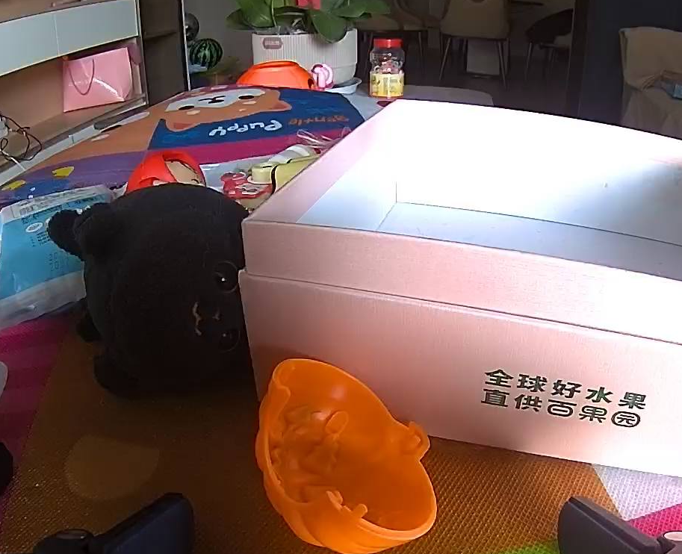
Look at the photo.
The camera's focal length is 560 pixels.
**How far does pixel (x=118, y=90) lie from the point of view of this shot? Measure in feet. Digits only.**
8

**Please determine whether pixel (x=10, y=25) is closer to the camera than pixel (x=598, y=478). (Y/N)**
N

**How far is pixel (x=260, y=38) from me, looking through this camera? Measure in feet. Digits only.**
4

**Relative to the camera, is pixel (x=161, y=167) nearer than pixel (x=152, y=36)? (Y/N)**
Y

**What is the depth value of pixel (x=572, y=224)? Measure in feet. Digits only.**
1

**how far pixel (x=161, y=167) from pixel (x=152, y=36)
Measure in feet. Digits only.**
9

